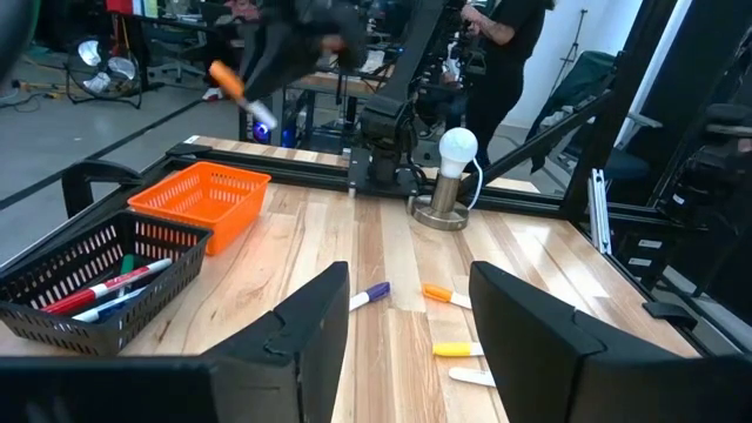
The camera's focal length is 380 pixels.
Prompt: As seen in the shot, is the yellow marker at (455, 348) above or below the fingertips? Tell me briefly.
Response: In the shot, the yellow marker at (455, 348) is below the fingertips.

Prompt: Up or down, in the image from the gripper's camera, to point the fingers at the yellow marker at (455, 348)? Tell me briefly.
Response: The answer is down.

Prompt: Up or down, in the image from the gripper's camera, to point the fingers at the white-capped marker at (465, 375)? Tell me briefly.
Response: The answer is down.

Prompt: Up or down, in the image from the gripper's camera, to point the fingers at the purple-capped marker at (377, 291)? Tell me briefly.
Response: The answer is down.

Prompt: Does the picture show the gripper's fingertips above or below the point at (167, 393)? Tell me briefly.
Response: In the picture, the gripper's fingertips are above the point at (167, 393).

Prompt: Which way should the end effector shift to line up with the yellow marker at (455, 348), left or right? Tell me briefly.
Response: The answer is right.

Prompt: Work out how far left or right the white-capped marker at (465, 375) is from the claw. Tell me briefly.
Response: Just about 7.0 cm right.

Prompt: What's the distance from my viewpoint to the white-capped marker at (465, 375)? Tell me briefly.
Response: It's about 35.2 cm away.

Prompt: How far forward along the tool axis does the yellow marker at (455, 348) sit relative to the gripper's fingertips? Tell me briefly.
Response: Roughly 21.2 cm.

